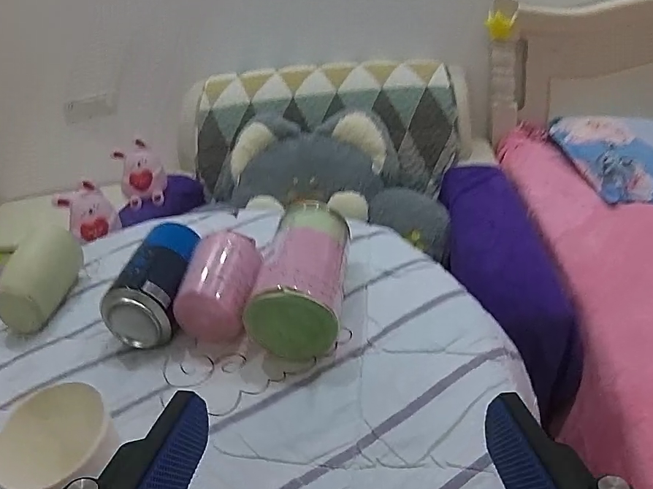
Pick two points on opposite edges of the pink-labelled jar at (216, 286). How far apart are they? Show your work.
True size ≈ 8.9 cm
Edges: (201, 339), (233, 231)
Size in pixels = √((233 - 201)² + (339 - 231)²) = 113 px
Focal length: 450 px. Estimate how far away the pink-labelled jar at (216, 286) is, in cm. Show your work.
Depth = focal length × true size / size in pixels = 450 × 8.9 / 113 = 35.4 cm
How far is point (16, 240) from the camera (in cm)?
118.1
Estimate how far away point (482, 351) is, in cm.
31.4
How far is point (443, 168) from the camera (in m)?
1.02
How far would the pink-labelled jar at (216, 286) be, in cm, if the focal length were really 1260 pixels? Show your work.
Depth = focal length × true size / size in pixels = 1260 × 8.9 / 113 = 99.2 cm
